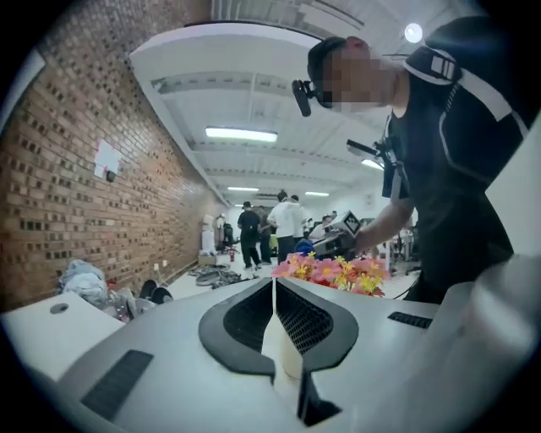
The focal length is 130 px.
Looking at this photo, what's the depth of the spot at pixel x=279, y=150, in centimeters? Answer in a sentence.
Seen from the camera, the spot at pixel x=279, y=150 lies at a depth of 312.7 cm.

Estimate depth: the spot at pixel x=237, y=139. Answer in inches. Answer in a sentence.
Along the camera's viewing axis, the spot at pixel x=237, y=139 is 104.0 in out.

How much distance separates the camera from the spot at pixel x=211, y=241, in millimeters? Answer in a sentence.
From the lens, the spot at pixel x=211, y=241 is about 3756 mm away.

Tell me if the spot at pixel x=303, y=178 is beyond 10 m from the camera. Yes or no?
no

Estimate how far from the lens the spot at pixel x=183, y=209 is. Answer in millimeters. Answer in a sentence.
From the lens, the spot at pixel x=183, y=209 is about 2442 mm away.

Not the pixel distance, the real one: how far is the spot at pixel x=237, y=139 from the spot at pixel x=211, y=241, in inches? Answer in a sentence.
Measured point to point, the spot at pixel x=237, y=139 and the spot at pixel x=211, y=241 are 119.4 in apart.

